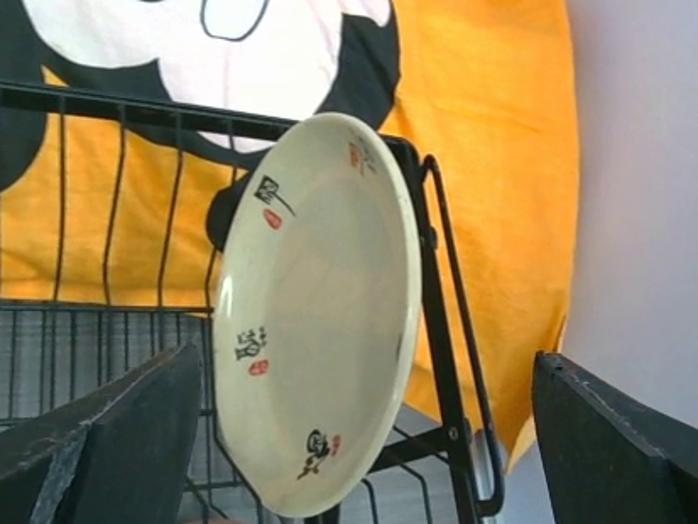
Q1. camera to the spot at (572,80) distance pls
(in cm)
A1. Around 52 cm.

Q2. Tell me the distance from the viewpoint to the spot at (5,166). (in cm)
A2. Around 38 cm.

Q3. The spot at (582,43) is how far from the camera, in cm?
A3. Around 55 cm.

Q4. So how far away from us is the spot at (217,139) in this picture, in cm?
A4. Around 40 cm.

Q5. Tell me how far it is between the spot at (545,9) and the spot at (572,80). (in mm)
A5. Around 64 mm.

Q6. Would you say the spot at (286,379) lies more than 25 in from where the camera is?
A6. No.

